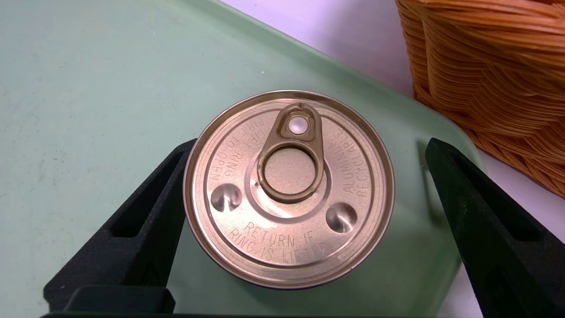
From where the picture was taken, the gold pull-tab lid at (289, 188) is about 9.0 cm away.
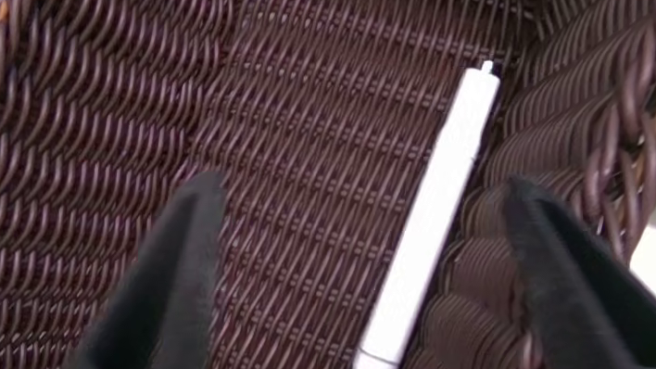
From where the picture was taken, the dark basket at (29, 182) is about 21.1 cm away.
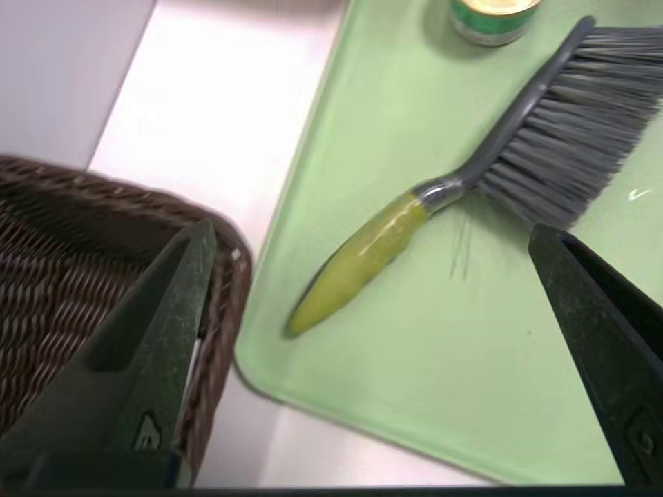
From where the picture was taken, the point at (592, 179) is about 24.8 cm away.
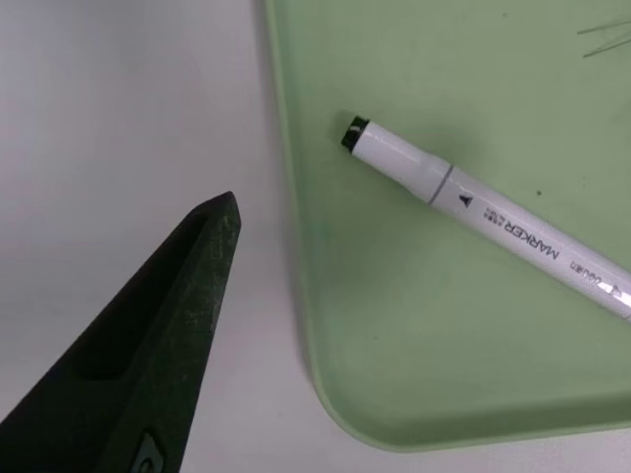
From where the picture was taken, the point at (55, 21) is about 21.4 cm away.
